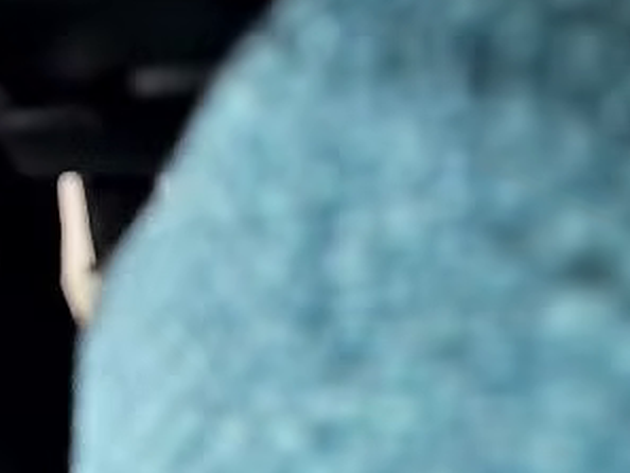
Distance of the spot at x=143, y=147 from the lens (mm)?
approximately 62 mm
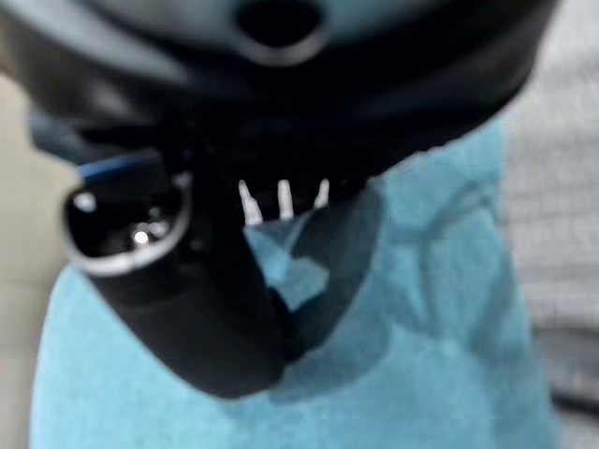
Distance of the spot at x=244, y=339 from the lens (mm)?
approximately 76 mm
